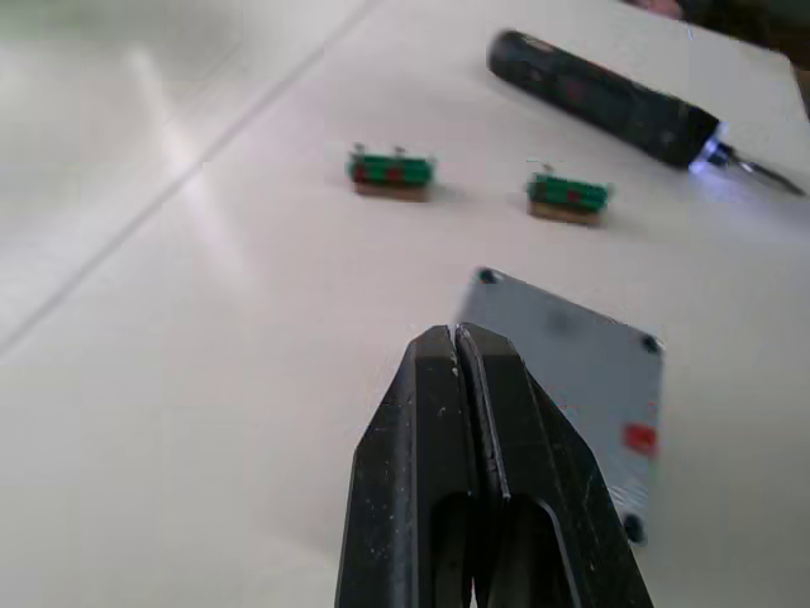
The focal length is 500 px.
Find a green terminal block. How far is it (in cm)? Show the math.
Pixel: (395, 176)
Endpoints: (347, 167), (433, 178)
Span in the image = sqrt((433 - 347)^2 + (178 - 167)^2) = 87 px
Physical span ≈ 4.9 cm
Distance = focal length * physical span / span in the image = 500 * 4.9 / 87 = 28.2 cm
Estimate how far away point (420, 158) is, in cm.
28.2
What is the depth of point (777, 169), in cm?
35.6
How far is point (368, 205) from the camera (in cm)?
27.8
